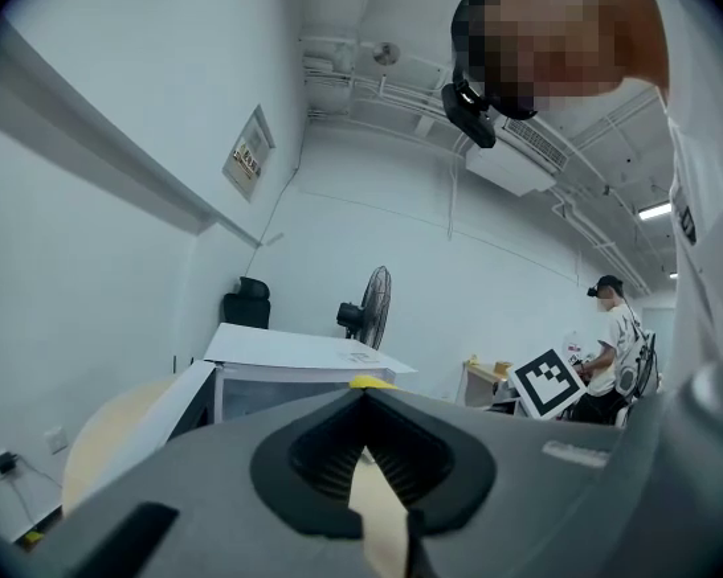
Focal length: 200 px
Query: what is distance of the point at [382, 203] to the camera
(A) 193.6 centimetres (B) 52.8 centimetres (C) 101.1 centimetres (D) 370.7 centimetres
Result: A
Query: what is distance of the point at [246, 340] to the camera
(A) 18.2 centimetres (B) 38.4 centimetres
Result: B
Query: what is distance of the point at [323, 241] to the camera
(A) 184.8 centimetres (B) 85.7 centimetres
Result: A
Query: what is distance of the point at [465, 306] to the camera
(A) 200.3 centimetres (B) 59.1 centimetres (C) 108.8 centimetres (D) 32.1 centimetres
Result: A
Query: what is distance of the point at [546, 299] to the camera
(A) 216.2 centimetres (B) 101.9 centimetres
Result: A
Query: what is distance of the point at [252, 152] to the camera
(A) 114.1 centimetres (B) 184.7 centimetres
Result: A
